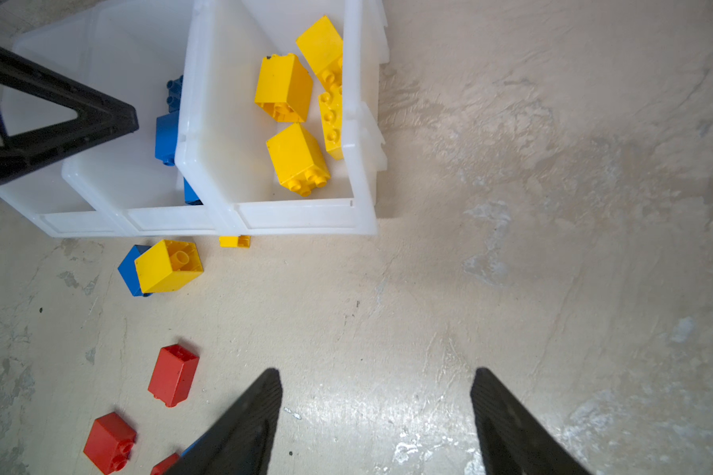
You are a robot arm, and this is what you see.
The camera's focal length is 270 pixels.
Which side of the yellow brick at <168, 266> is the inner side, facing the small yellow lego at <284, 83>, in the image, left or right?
right

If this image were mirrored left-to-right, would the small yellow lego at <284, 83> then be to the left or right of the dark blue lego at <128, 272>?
left

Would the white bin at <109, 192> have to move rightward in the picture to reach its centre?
yes

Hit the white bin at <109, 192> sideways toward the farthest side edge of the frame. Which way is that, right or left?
right

